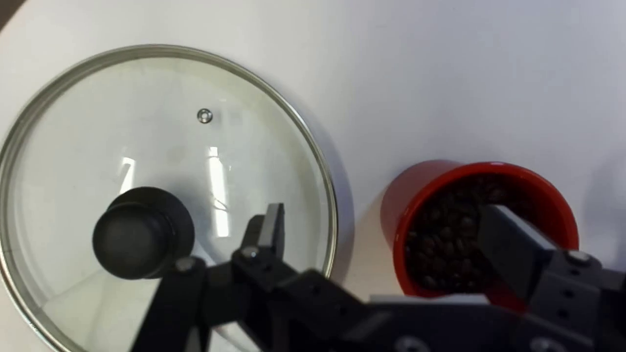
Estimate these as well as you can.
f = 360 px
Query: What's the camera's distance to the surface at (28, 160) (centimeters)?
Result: 27.2 cm
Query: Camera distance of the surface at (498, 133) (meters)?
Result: 0.253 m
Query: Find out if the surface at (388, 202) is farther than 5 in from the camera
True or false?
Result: true
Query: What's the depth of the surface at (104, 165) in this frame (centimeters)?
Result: 27.0 cm
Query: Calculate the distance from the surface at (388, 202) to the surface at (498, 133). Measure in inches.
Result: 3.6 in
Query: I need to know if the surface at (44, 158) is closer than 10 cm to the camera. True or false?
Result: false
